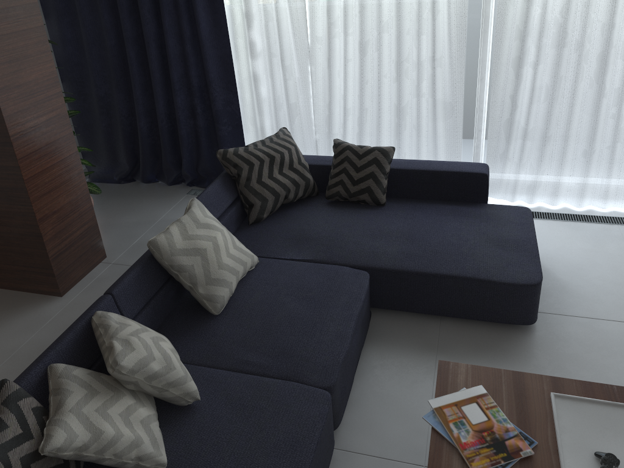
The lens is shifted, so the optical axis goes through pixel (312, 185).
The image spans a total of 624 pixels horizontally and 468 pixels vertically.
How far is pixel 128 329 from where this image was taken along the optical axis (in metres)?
2.02

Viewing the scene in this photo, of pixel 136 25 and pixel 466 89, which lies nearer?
pixel 466 89

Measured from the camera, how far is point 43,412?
1.74 meters

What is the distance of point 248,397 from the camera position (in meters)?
2.06

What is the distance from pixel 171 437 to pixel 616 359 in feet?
6.63

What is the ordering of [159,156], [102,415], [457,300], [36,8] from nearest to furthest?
[102,415], [457,300], [36,8], [159,156]

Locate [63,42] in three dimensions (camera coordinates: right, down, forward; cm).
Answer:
(-204, -117, 440)

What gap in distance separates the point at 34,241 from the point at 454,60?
9.56 ft

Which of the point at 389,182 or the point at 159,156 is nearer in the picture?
the point at 389,182

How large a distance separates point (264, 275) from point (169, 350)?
0.80 meters

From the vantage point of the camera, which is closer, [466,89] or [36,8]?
[36,8]

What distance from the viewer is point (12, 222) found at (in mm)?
3128

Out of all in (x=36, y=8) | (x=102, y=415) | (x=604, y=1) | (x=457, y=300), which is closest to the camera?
(x=102, y=415)

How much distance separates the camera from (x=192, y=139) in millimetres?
4514

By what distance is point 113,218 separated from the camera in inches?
166

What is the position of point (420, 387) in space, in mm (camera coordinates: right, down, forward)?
(495, 917, 2452)

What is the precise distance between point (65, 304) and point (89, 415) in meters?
1.70

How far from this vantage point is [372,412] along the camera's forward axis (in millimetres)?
2345

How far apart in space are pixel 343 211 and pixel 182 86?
5.99 feet

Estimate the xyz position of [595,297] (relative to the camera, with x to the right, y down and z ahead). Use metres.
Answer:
(1.55, 0.61, 2.94)

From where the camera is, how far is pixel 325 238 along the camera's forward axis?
120 inches

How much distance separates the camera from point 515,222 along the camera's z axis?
10.3 ft

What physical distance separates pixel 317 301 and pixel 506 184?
2.04 m
